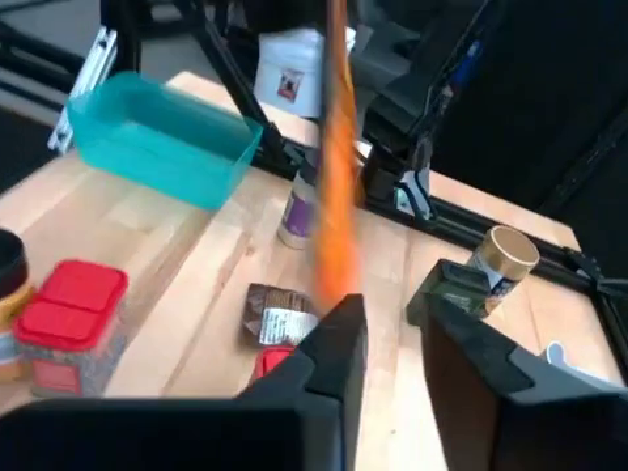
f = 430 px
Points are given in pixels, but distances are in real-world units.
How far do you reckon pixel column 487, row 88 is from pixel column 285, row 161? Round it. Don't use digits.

Thirty-seven inches

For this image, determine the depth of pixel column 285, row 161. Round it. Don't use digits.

Twenty-three inches

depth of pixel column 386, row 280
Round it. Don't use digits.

Twenty inches

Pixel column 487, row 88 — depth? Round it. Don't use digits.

Forty-nine inches

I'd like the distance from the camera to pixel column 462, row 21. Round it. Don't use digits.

Eighteen inches

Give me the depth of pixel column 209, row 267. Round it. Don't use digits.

Seventeen inches

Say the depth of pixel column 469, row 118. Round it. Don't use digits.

Fifty-two inches

